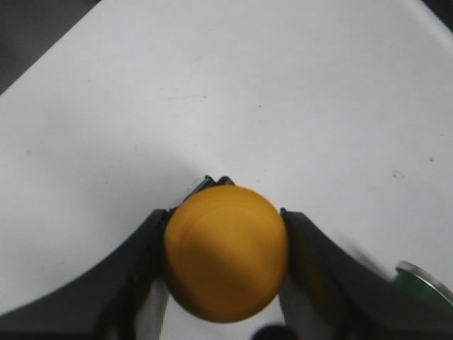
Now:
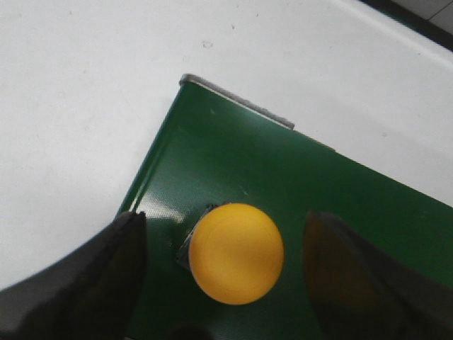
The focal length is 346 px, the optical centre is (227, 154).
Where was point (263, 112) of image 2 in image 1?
out of view
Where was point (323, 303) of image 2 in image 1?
on the gripper
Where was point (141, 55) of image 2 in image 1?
[322, 173]
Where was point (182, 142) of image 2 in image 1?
out of view
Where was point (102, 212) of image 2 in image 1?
out of view
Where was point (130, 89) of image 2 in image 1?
hidden
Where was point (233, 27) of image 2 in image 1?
[431, 158]
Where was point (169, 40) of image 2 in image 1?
[357, 161]
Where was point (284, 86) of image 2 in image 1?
out of view
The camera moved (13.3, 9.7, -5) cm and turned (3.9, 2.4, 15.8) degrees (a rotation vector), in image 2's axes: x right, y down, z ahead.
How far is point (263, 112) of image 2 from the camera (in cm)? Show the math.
Same point in image 1: out of view, so can't triangulate
Estimated depth ≈ 22.8 cm
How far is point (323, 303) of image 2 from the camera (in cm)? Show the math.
Same point in image 1: it moves with the camera, so can't triangulate
Estimated depth ≈ 10.7 cm
